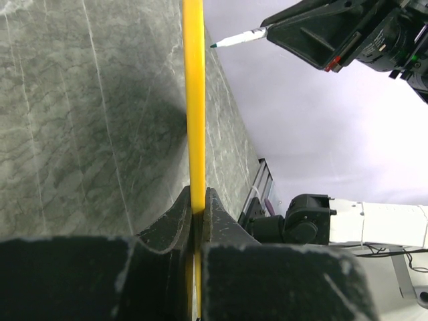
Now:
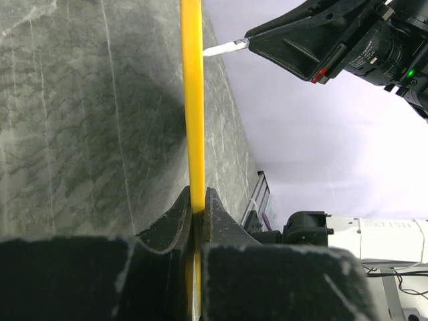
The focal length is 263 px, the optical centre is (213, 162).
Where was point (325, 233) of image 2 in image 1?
[328, 213]
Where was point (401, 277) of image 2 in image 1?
[411, 255]
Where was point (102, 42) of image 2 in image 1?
[84, 34]
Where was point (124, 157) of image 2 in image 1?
[114, 147]
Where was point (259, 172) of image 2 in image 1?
[260, 160]
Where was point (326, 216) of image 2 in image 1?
[330, 199]
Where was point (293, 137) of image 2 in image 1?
[292, 121]
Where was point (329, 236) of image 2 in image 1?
[332, 216]
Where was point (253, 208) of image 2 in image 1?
[255, 195]
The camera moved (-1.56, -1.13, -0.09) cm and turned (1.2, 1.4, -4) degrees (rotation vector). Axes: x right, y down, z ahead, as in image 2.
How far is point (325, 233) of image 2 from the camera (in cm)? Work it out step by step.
Same point in image 1: (328, 213)
Lens distortion: small
Corrected for the turn = (328, 213) rotated by (-1.2, -1.4, 4) degrees = (317, 226)
Disparity in x = 317 - 325 = -8 px, too small to triangulate
Depth ≈ 40.9 cm
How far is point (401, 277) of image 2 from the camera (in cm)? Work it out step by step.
Same point in image 1: (411, 255)
Lens distortion: small
Corrected for the turn = (411, 255) rotated by (-1.2, -1.4, 4) degrees = (396, 273)
Disparity in x = 396 - 401 = -5 px, too small to triangulate
Depth ≈ 71.5 cm
